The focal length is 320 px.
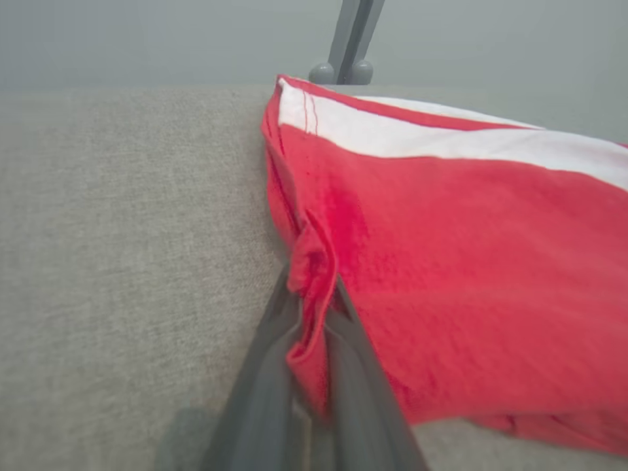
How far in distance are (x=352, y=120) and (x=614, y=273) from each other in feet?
0.432

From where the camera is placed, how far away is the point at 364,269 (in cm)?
10.7

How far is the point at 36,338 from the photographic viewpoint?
0.078 metres

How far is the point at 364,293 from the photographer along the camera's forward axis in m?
0.101

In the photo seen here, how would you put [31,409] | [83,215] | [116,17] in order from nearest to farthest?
[31,409], [83,215], [116,17]

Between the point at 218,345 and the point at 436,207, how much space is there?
97mm

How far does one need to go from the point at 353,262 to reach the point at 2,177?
126 mm

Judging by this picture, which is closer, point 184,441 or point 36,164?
point 184,441

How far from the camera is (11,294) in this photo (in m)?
0.084

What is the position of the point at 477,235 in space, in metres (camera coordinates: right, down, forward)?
(0.064, 0.000, 0.125)

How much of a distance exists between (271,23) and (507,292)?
44.2 cm

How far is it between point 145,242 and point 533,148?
0.187m

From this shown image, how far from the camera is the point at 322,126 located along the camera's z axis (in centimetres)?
15.5

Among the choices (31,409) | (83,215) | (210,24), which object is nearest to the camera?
(31,409)

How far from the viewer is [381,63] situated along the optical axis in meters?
0.542

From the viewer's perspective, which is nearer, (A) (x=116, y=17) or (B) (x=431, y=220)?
(B) (x=431, y=220)

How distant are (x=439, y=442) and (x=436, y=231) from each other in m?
0.071

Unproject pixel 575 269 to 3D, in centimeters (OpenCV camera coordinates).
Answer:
(10.2, 1.3, 12.2)

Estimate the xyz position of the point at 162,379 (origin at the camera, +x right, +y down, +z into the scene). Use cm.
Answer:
(-3.8, 3.6, 7.8)

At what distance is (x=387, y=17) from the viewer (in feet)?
1.579

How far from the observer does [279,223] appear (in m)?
0.112

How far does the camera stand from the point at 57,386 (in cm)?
7.3
